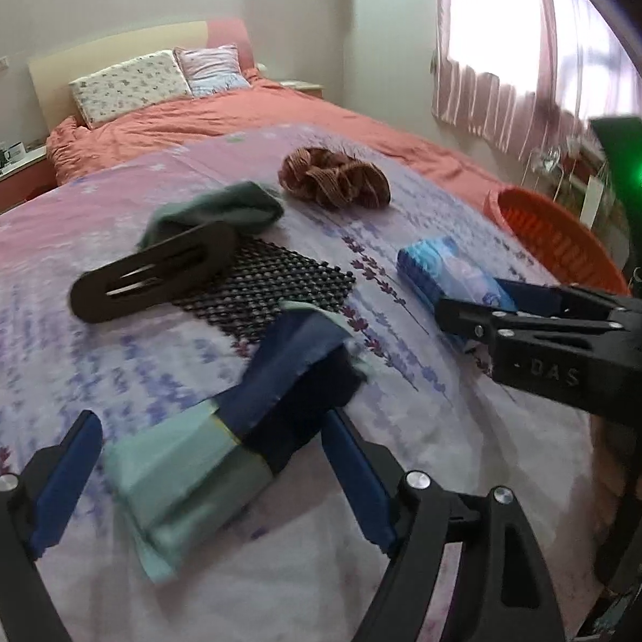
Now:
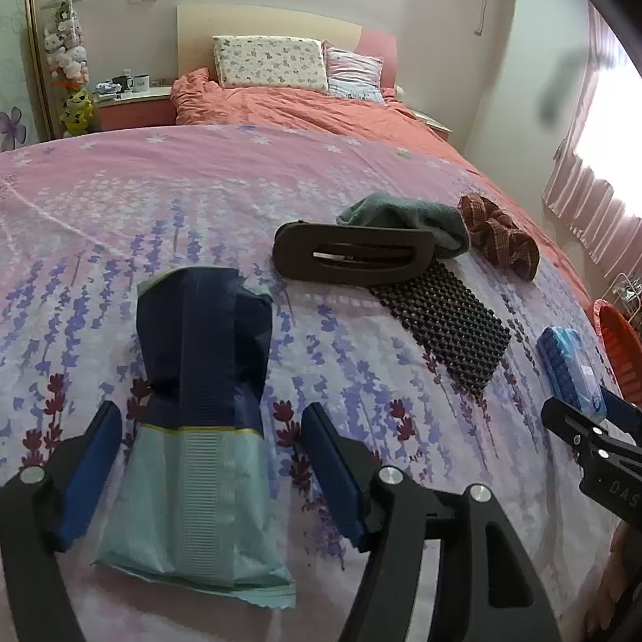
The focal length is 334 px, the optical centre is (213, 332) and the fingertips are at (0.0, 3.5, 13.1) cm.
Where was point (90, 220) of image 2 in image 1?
out of view
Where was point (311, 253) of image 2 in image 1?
[105, 294]
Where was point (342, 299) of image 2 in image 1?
[145, 323]
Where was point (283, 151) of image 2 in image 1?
[108, 193]
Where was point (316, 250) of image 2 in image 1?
[109, 290]
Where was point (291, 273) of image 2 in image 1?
[96, 318]
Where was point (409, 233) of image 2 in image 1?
[191, 234]
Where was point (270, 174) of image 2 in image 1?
[92, 223]
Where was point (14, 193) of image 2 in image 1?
out of view
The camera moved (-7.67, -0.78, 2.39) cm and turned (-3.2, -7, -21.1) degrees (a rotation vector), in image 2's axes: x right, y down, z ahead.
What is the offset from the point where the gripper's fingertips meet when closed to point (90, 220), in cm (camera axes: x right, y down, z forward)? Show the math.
In image 1: out of view, so can't triangulate
Depth ≈ 20.3 cm
Right of the camera ≈ -8.2 cm
Down from the camera ≈ -7.4 cm
Offset = (right, down, depth) − fingertips = (-8.2, -7.4, 20.3) − (0.0, 3.5, 13.1) = (-8.2, -10.9, 7.2) cm
Between the fingers? no
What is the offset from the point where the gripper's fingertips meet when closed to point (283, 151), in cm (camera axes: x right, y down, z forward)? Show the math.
In image 1: (108, 193)
Lens distortion: too large to triangulate
Depth ≈ 28.3 cm
Right of the camera ≈ 6.8 cm
Down from the camera ≈ -17.4 cm
Offset = (right, down, depth) − fingertips = (6.8, -17.4, 28.3) − (0.0, 3.5, 13.1) = (6.8, -20.9, 15.2) cm
Between the fingers? no
